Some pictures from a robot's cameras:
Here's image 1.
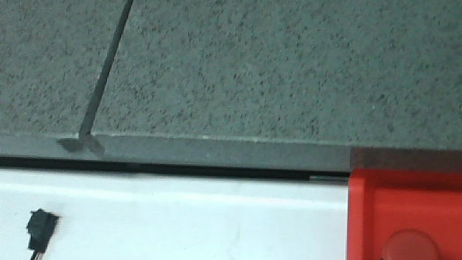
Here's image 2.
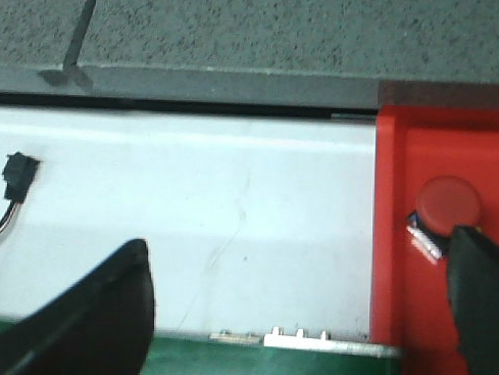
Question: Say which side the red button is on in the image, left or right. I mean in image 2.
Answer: right

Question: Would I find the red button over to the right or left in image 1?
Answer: right

